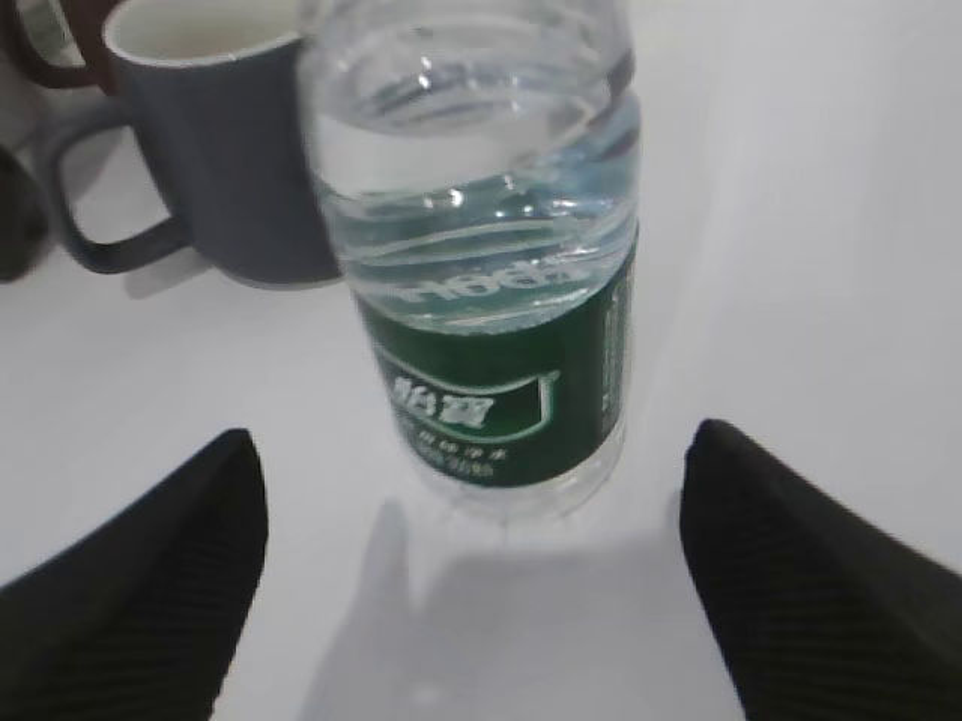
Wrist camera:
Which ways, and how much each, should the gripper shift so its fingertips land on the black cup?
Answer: Approximately 6.6 cm to the left, 4.4 cm up and 9.6 cm forward.
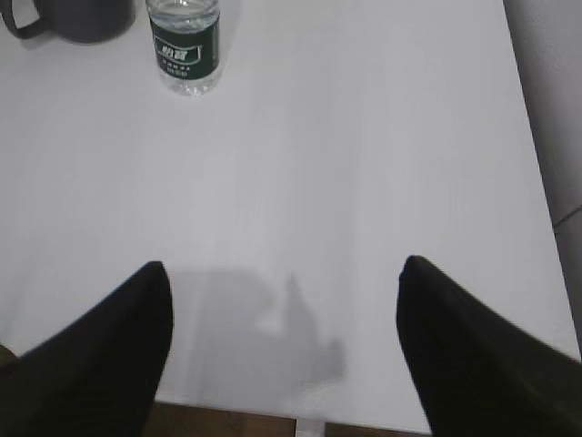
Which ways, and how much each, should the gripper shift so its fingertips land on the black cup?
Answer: Approximately 17.3 cm to the left, 5.3 cm up and 33.3 cm forward.
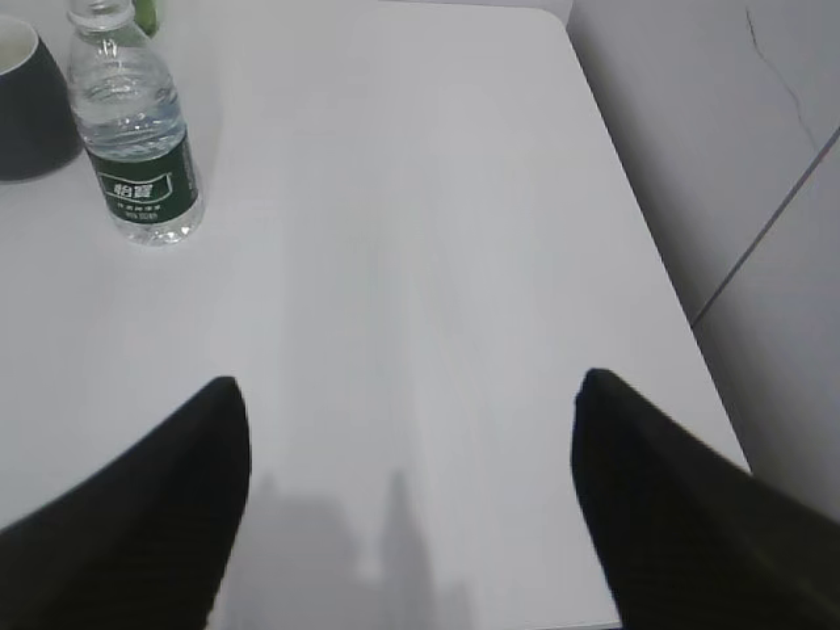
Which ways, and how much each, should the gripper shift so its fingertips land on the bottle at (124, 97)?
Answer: Approximately 14.6 cm to the left, 2.5 cm up and 25.1 cm forward.
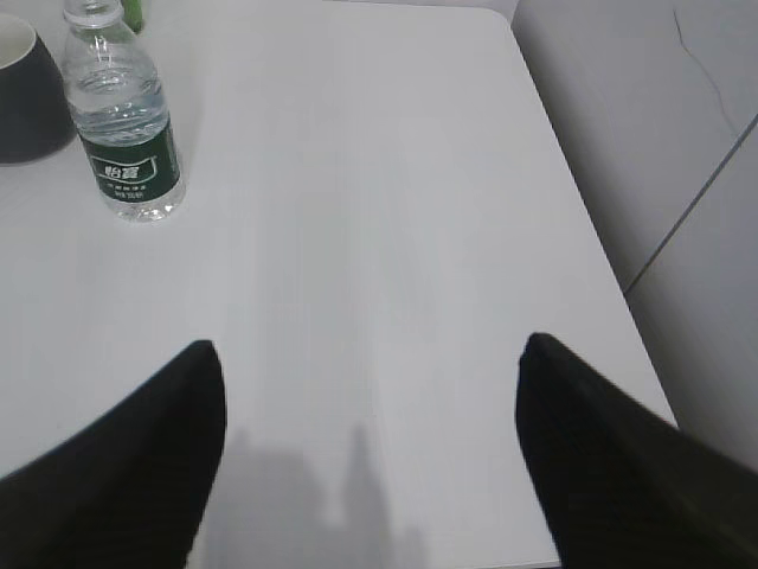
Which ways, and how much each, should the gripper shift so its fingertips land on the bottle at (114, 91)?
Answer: Approximately 14.6 cm to the left, 2.3 cm up and 25.2 cm forward.
